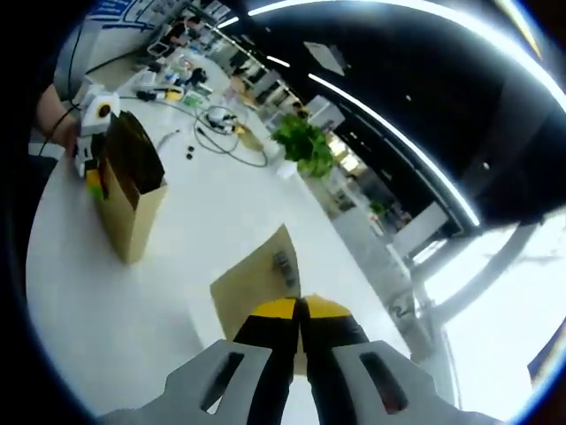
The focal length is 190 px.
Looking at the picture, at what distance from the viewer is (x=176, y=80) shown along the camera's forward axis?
53.5 centimetres

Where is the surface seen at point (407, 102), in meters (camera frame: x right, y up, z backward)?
(1.908, 1.918, -2.413)

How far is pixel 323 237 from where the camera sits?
83.5cm

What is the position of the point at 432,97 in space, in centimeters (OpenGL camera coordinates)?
(192.3, 163.2, -174.5)

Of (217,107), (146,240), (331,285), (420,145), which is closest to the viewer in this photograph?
(146,240)

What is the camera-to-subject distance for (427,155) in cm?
307.0

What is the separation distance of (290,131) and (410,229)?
5235 mm

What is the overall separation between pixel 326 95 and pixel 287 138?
5092 millimetres

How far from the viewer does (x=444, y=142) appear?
2.288 m

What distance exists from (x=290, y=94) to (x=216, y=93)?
461.4 cm

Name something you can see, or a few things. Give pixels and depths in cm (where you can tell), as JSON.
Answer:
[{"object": "tan mask box", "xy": [132, 190]}, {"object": "flat tan mask", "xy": [256, 282]}, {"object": "leafy plant", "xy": [305, 146], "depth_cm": 80.6}, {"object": "white tabletop", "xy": [133, 310]}]

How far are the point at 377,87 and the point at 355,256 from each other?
11.287 feet

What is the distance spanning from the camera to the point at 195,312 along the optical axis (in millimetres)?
223

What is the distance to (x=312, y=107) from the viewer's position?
4926 millimetres

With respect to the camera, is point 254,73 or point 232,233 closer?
point 232,233

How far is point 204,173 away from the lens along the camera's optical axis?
18.56 inches

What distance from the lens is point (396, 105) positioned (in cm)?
280.2

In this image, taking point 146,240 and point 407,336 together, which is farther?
point 407,336
